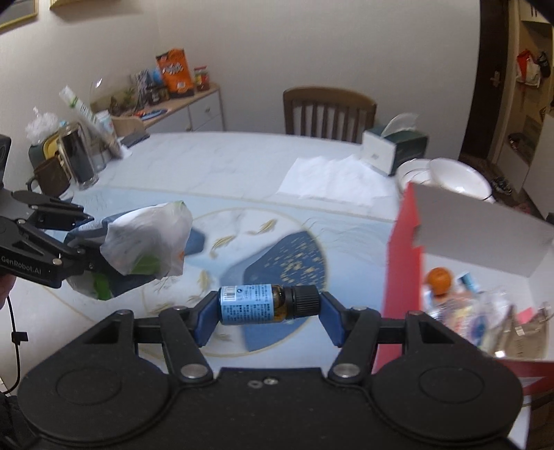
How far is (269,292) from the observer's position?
0.14m

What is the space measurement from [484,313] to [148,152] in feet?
2.65

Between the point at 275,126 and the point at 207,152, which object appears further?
the point at 275,126

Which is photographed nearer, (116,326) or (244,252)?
(116,326)

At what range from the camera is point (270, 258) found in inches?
13.60

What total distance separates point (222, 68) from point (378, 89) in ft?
2.61

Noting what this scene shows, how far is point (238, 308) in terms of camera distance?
5.21 inches

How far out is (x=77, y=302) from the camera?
0.963 ft

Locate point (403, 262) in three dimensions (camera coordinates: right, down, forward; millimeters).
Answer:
(134, 27, 236)

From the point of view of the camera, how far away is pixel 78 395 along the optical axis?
0.04 meters

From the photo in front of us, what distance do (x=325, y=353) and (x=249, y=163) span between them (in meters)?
0.43

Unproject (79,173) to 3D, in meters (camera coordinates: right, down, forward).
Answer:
(-0.499, -0.164, 0.521)

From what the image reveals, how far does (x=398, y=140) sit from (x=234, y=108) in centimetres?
107.8

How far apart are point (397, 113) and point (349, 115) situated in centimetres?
24.6

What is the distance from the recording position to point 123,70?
893 millimetres

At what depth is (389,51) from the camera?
0.85 metres

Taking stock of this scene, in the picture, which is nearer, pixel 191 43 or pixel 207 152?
pixel 207 152

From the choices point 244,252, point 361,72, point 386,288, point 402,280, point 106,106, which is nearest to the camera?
point 402,280

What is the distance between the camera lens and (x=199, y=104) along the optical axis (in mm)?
1077

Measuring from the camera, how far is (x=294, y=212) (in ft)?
1.36

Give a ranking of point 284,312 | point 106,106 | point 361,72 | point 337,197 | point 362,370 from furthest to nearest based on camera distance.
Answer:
point 361,72
point 106,106
point 337,197
point 284,312
point 362,370

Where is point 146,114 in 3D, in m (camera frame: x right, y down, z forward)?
(-0.521, -0.509, 0.902)

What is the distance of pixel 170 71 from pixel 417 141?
1.14 meters
